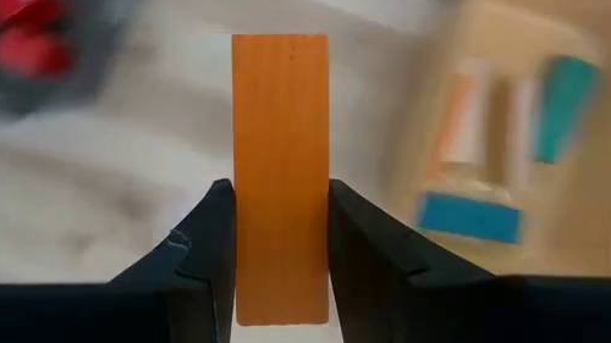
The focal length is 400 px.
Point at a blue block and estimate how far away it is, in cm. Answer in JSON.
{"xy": [455, 215], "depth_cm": 27.7}
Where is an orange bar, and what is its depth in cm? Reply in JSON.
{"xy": [281, 61], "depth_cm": 9.5}
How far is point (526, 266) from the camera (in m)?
0.28
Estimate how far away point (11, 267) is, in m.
0.29
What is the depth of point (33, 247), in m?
0.29
